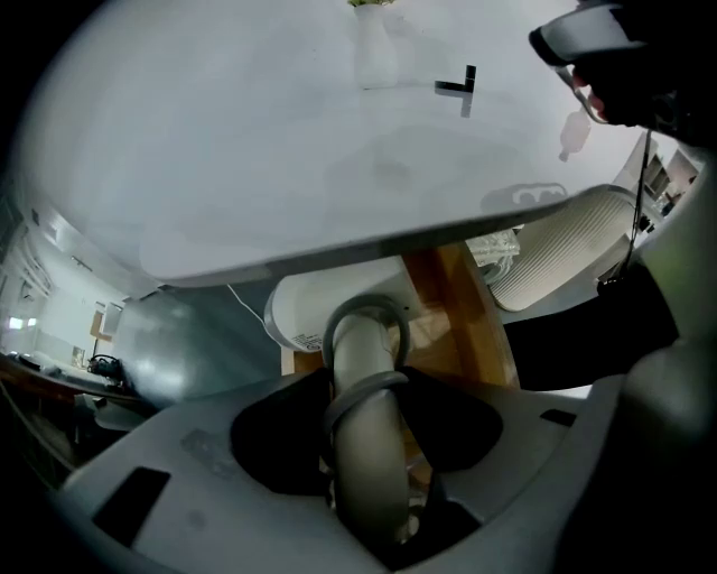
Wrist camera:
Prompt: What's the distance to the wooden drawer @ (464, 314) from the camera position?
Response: ~19.4 centimetres

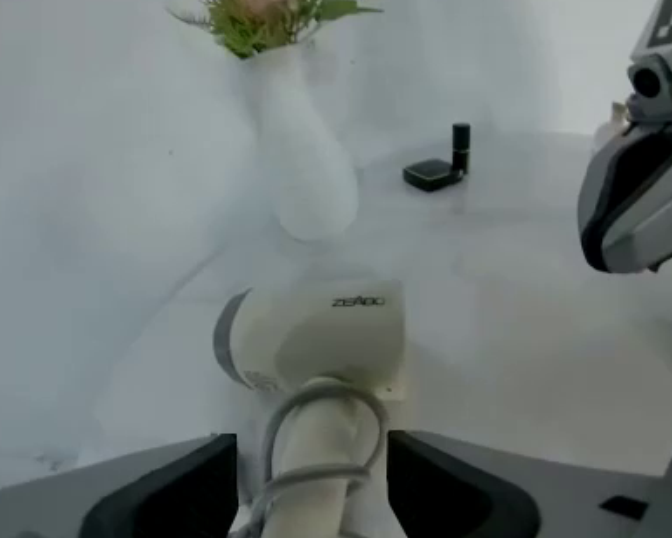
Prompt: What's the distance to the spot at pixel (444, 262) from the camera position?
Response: ~24.7 centimetres

